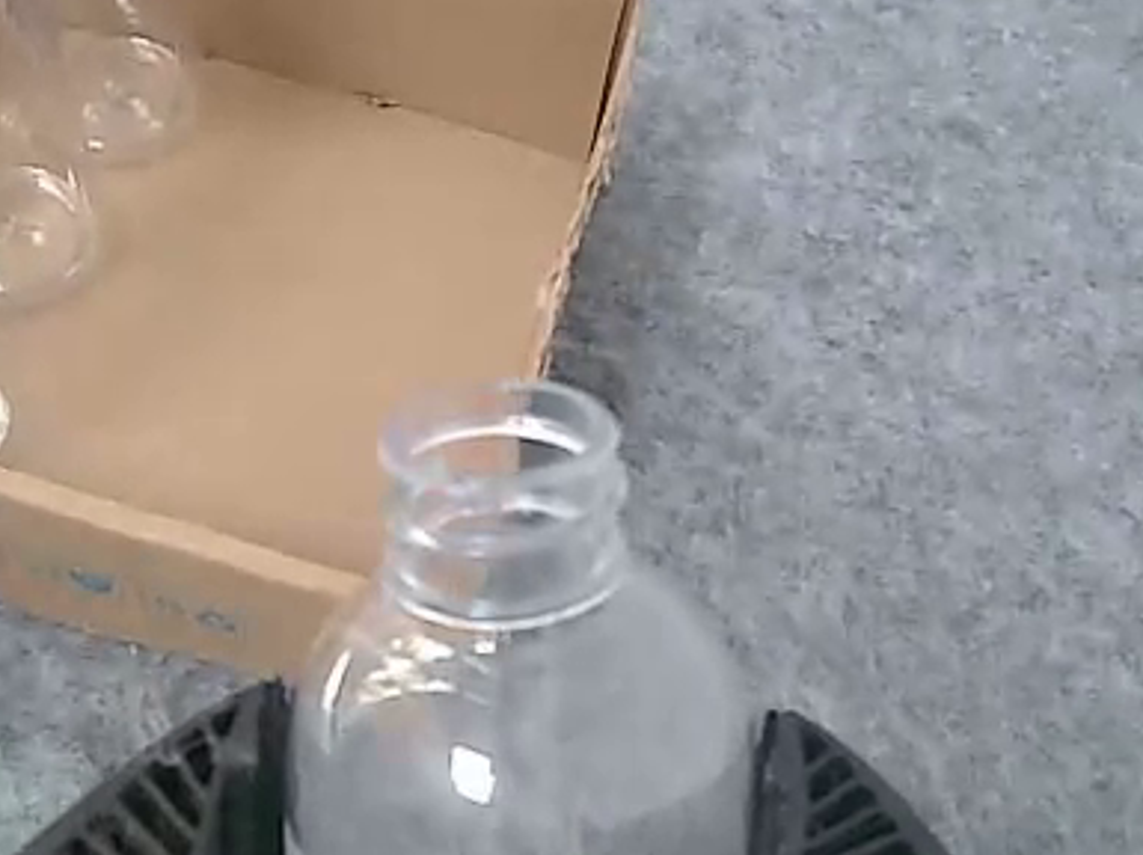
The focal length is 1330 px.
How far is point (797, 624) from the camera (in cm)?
29.5
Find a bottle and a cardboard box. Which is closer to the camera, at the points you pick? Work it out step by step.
Bottle: pixel (521, 764), depth ≈ 12.2 cm
Cardboard box: pixel (354, 238), depth ≈ 34.2 cm
Depths: 12.2 < 34.2
Answer: bottle
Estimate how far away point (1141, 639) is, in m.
0.297
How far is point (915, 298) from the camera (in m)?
0.343
